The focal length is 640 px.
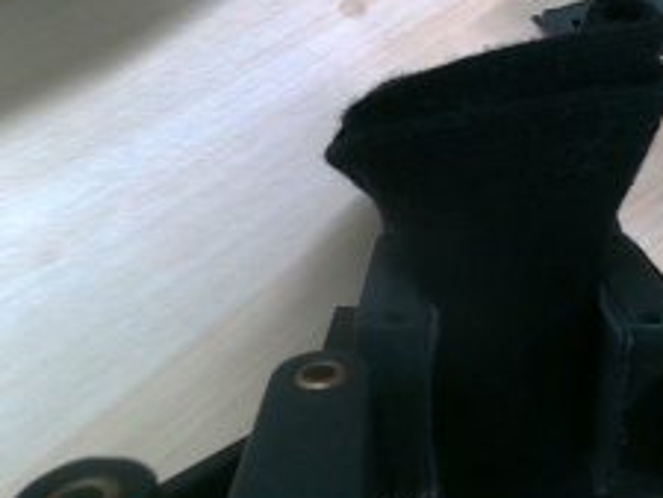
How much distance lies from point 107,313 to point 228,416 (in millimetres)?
33

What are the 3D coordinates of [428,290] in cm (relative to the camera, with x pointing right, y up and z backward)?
(1.3, -0.5, -8.4)

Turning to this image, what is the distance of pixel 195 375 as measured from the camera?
0.469ft

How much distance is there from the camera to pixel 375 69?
16.0cm

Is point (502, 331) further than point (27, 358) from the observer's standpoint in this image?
No

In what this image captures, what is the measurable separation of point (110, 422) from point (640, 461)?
10.4 cm

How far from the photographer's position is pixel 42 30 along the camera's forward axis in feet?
0.477

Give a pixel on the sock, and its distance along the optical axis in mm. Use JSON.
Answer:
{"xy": [514, 160], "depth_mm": 70}

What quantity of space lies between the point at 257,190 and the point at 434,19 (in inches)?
2.58

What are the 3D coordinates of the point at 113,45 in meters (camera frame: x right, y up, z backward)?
(-0.047, 0.045, -0.148)

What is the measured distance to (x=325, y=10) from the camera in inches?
6.25

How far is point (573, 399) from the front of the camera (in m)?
0.084

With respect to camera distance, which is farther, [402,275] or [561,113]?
[402,275]

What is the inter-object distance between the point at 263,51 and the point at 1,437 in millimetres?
98

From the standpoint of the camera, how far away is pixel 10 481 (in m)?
0.134

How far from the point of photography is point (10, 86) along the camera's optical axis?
14.3 cm

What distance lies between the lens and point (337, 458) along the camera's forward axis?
5.9 centimetres

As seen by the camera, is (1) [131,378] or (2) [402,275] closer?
(2) [402,275]
